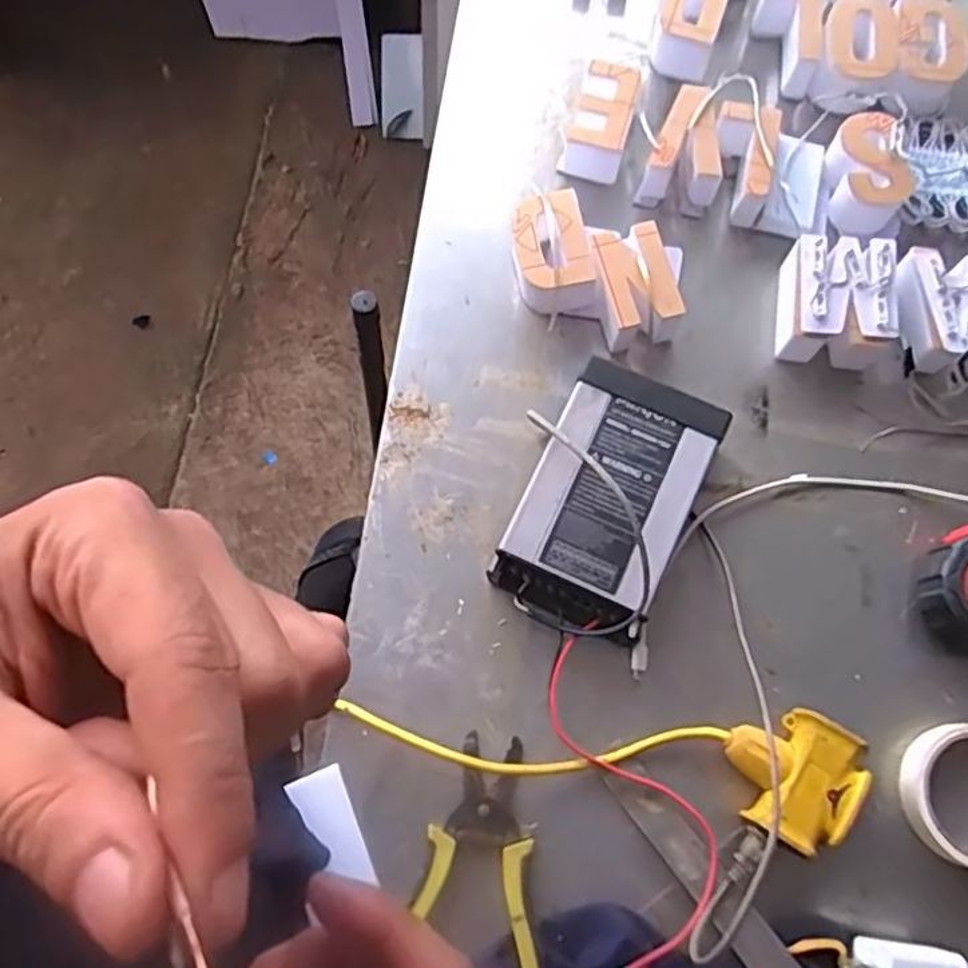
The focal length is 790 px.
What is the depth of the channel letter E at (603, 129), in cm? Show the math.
Edges: (615, 62), (583, 180)
Actual size ≈ 10.2 cm
Apparent size = √((615 − 583)² + (180 − 62)²) = 122 px
Distance = focal length × actual size ÷ apparent size = 790 × 10.2 ÷ 122 = 66.0 cm
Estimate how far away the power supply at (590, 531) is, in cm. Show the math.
Edges: (660, 383), (555, 617)
Actual size ≈ 18.3 cm
Apparent size = √((660 − 555)² + (617 − 383)²) = 256 px
Distance = focal length × actual size ÷ apparent size = 790 × 18.3 ÷ 256 = 56.5 cm
